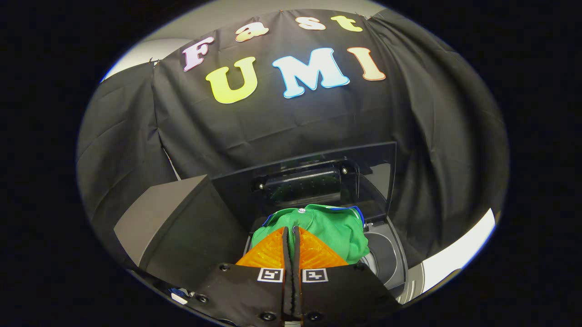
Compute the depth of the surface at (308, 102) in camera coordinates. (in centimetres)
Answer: 68.3
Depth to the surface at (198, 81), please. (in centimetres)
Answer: 61.0
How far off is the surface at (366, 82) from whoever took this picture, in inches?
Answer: 23.8
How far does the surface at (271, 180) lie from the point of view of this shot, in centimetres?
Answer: 26.5
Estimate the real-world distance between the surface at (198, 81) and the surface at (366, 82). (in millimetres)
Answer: 1002
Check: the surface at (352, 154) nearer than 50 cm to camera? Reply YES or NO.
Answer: YES
